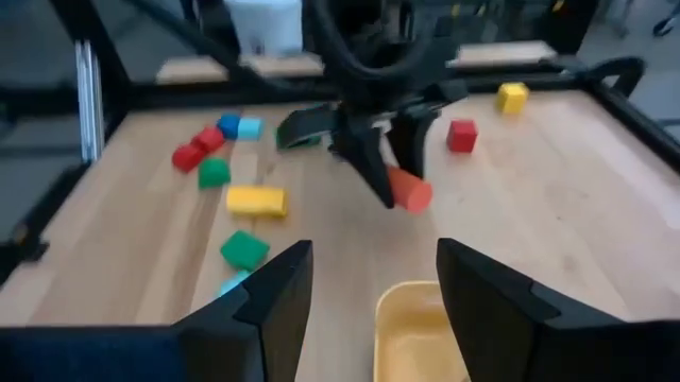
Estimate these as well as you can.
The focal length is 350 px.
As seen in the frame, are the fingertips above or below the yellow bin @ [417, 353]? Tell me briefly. The fingertips appear above the yellow bin @ [417, 353] in the frame.
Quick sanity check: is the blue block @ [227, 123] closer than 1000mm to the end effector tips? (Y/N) Y
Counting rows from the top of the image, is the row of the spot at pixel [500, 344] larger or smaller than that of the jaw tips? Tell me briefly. The row number is larger for the spot at pixel [500, 344].
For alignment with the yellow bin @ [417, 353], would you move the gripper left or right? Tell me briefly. Right for the yellow bin.
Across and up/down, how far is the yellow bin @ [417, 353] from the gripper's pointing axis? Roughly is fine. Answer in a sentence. Go 46mm right and 153mm down.
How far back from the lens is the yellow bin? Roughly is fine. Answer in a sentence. I'd say 263mm.
